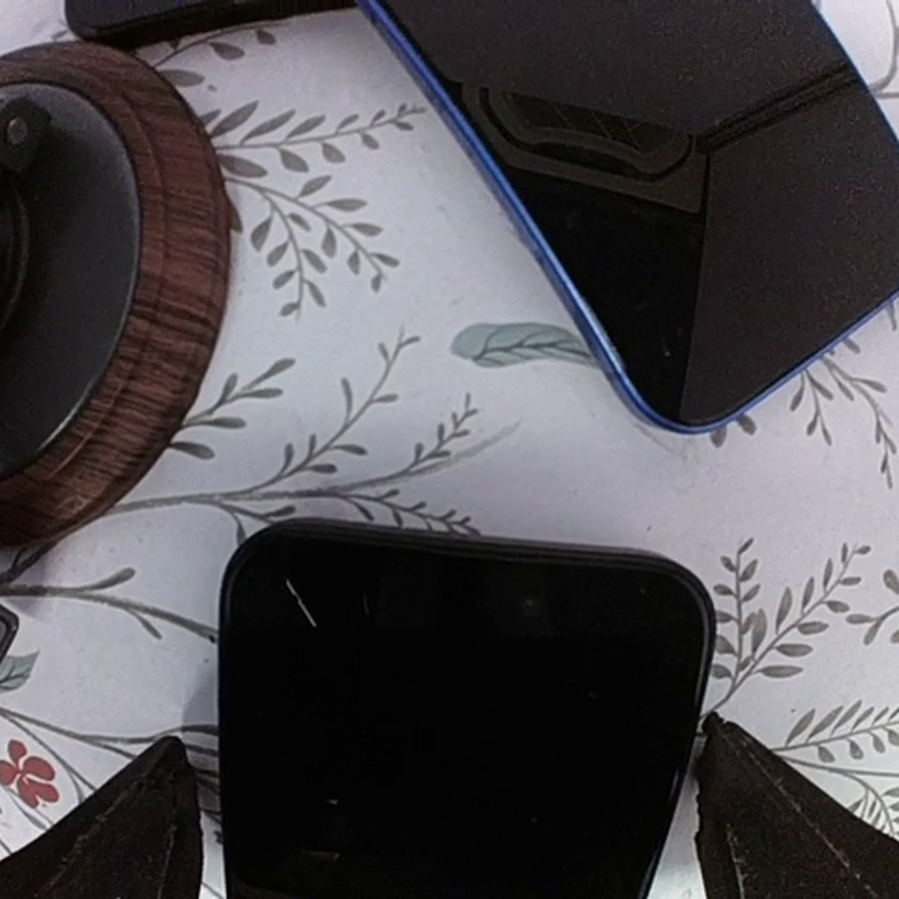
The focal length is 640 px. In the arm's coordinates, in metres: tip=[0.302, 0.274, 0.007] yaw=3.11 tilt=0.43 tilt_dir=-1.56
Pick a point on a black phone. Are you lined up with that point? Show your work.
Black phone: pixel (463, 722)
Spot straight below the gripper: (446, 772)
Error right in the picture ≈ 0.003 m
Error up in the picture ≈ 0.012 m
Picture right, in the arm's axes = (cos(yaw), sin(yaw)) = (cos(3.11), sin(3.11)) = (-1.000, 0.032)
Picture up, in the arm's axes = (-sin(yaw), cos(yaw)) = (-0.032, -1.000)
Move = error right · picture right + error up · picture up = 0.003 · (-1.000, 0.032) + 0.012 · (-0.032, -1.000) = (-0.003, -0.012) m
Target = tip + move = (0.302, 0.274) + (-0.003, -0.012) = (0.299, 0.262) m
Distance to move = √((-0.003)² + (-0.012)²) = 0.012 m
Lined up (within 0.02 m)? 0.012 < 0.02, so yes
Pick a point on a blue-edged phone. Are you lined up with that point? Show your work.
Blue-edged phone: pixel (701, 186)
Spot straight below the gripper: (446, 772)
Error right in the picture ≈ 0.039 m
Error up in the picture ≈ 0.089 m
Picture right, in the arm's axes = (cos(yaw), sin(yaw)) = (cos(3.11), sin(3.11)) = (-1.000, 0.032)
Picture up, in the arm's axes = (-sin(yaw), cos(yaw)) = (-0.032, -1.000)
Move = error right · picture right + error up · picture up = 0.039 · (-1.000, 0.032) + 0.089 · (-0.032, -1.000) = (-0.042, -0.088) m
Target = tip + move = (0.302, 0.274) + (-0.042, -0.088) = (0.260, 0.186) m
Distance to move = √((-0.042)² + (-0.088)²) = 0.098 m
Lined up (within 0.02 m)? 0.098 ≥ 0.02, so no
